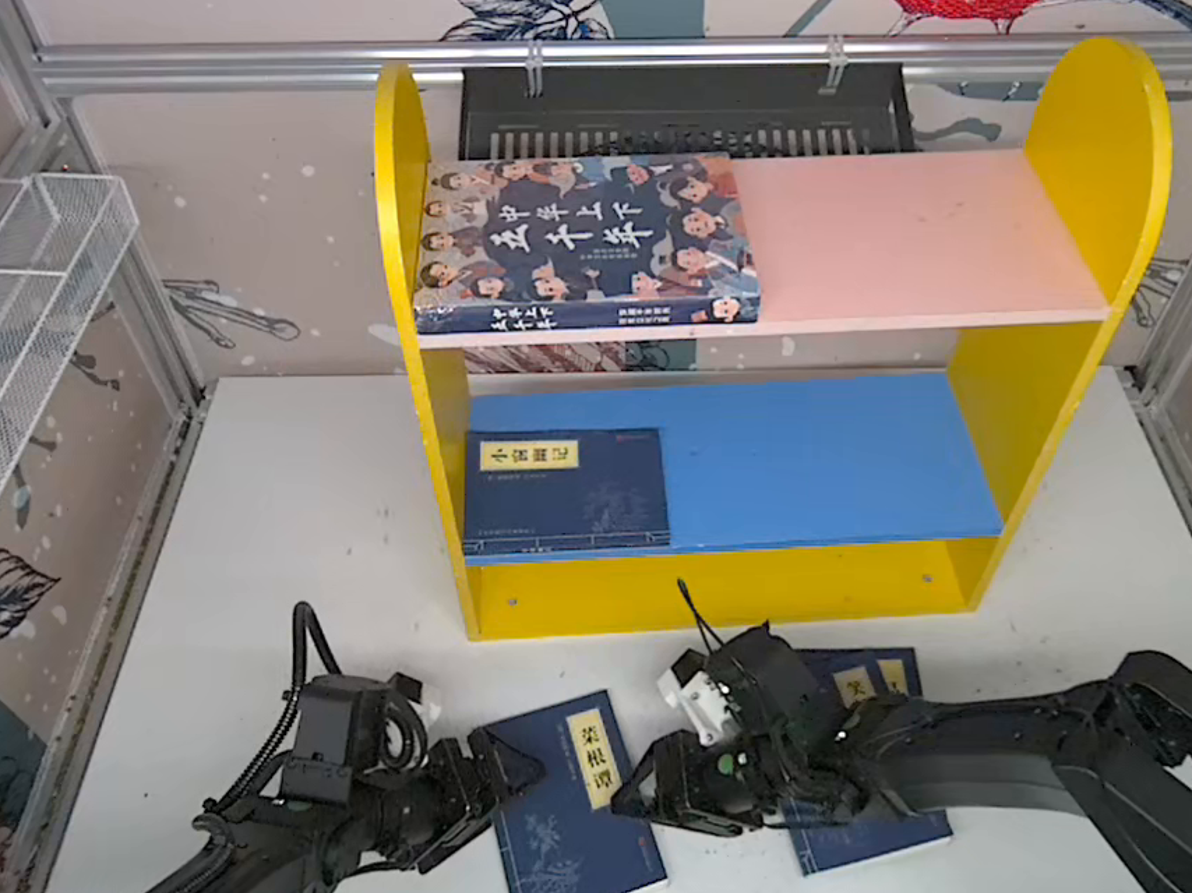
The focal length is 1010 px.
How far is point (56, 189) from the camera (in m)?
0.920
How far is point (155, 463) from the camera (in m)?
1.218
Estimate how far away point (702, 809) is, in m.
0.796
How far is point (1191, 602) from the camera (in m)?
1.039
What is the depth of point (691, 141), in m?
1.057
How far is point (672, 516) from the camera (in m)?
0.917
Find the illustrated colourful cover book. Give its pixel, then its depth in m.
(512, 244), 0.716 m
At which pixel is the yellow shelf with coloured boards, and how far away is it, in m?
(854, 462), 0.964 m
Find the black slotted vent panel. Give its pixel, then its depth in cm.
(505, 113), 93.1 cm
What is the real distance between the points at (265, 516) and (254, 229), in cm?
31.1
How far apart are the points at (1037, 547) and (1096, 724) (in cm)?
58.7
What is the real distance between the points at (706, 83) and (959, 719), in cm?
61.4
